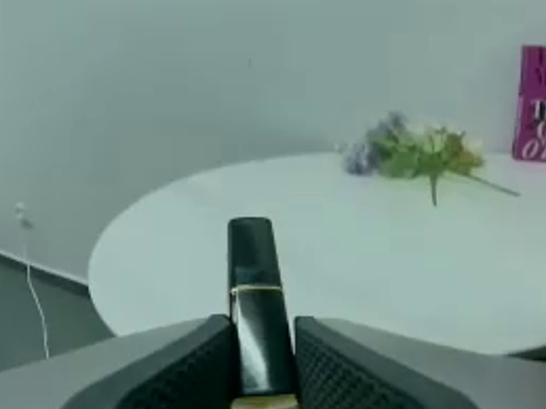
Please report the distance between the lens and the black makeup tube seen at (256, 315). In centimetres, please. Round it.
From the viewpoint of this photo, the black makeup tube seen at (256, 315) is 11 cm away.
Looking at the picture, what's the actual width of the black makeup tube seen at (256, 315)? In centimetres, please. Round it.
To grasp the black makeup tube seen at (256, 315), the gripper must open about 2 cm.
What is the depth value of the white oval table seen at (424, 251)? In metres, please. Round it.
The white oval table seen at (424, 251) is at a depth of 0.32 m.
